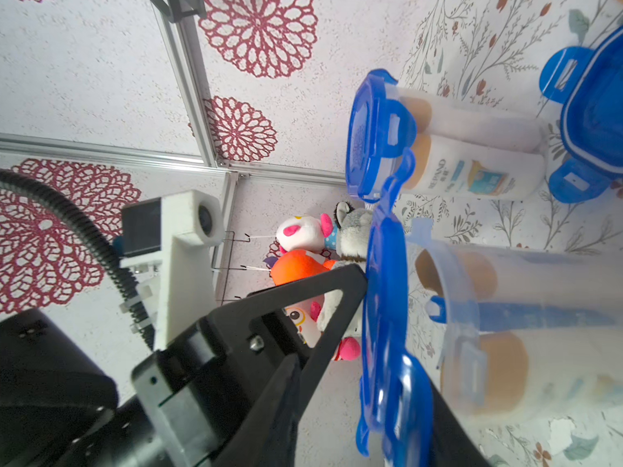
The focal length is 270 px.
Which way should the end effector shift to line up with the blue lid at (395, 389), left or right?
right

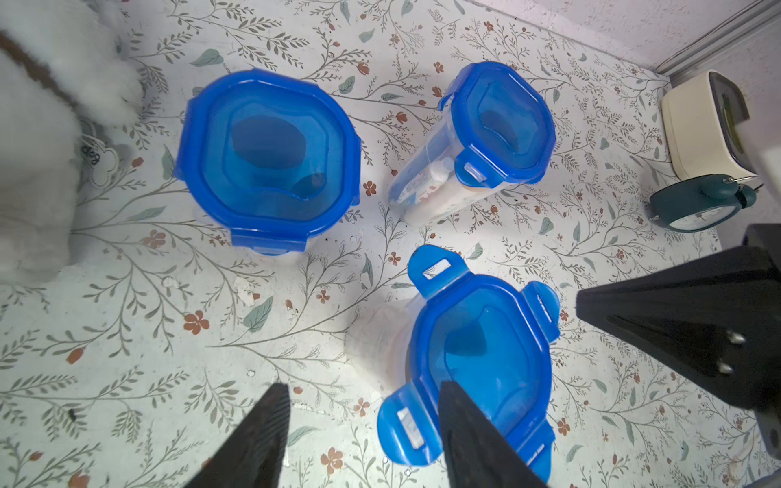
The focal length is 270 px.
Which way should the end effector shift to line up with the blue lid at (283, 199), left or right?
left

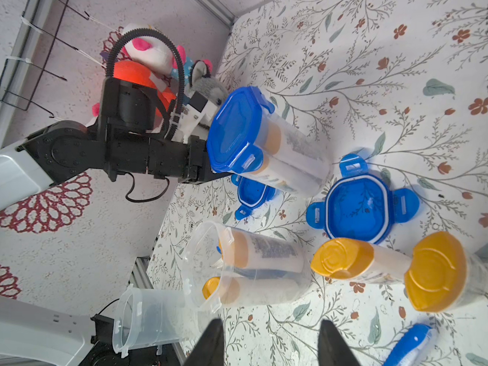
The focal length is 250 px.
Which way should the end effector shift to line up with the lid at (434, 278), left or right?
right

